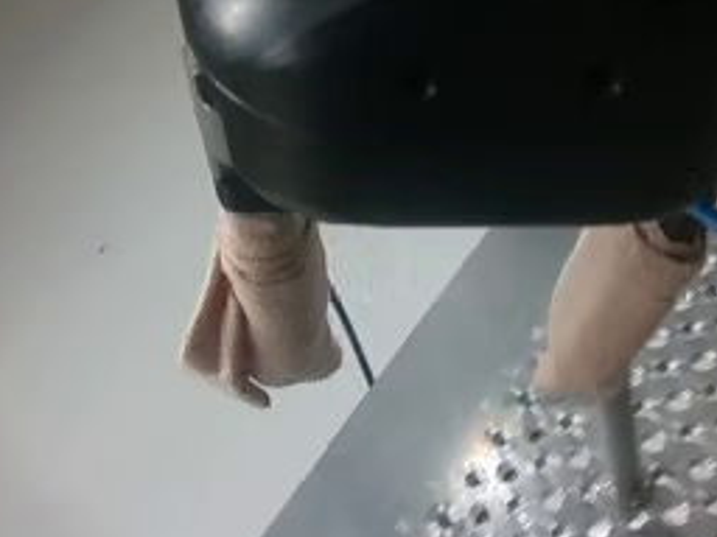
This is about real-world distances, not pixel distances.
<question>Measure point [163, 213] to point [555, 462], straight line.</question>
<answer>Straight-line distance, point [163, 213] to point [555, 462]: 1.16 m.</answer>
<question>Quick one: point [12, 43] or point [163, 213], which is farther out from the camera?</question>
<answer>When point [163, 213] and point [12, 43] are compared by camera distance, the farther is point [12, 43].</answer>
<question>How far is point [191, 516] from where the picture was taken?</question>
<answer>Along the camera's viewing axis, point [191, 516] is 1.14 m out.</answer>
